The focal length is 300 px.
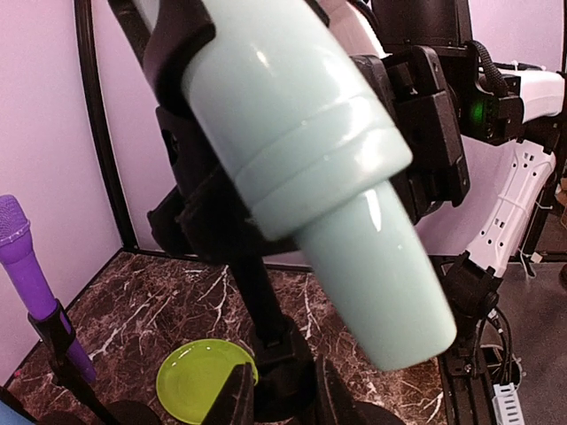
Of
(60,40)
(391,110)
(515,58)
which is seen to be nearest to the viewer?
(391,110)

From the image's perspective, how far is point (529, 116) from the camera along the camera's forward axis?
0.713ft

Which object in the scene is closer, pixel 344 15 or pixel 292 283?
pixel 344 15

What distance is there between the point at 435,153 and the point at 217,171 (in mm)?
76

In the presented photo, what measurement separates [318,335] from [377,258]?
18.43 inches

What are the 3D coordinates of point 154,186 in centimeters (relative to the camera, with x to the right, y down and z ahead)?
(-28.9, -6.5, 68.5)

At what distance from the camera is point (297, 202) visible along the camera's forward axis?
0.158 ft

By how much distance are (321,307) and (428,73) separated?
487 mm

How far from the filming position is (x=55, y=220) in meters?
0.52

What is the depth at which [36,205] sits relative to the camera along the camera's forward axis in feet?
1.54

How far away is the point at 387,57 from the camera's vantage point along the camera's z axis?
10.6 cm

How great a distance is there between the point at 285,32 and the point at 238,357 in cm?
45.8

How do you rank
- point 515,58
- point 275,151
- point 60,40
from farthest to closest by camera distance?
point 60,40 → point 515,58 → point 275,151

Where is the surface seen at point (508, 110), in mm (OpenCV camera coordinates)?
(164, -73, 162)

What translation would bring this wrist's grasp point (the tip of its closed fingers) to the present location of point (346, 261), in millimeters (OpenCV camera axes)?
(9, -46, -43)

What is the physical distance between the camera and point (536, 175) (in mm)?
302

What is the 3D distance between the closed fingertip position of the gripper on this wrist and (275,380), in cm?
0.6

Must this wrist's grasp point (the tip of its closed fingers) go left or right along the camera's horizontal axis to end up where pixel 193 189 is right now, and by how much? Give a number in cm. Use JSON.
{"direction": "left", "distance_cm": 2.6}

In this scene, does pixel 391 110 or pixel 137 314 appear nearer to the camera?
pixel 391 110

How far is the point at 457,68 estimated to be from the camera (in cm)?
16.8

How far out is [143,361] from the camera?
425mm

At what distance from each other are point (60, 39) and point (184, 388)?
711 millimetres

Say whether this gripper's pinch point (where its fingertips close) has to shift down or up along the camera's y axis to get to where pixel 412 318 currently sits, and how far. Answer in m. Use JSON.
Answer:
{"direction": "up", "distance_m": 0.035}

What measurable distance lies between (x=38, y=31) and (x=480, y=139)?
0.72 meters

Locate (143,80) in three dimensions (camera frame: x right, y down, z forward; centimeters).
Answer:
(-28.1, -28.4, 56.3)

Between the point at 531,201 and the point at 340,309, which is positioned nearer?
the point at 340,309

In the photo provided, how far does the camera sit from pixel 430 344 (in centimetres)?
4.9
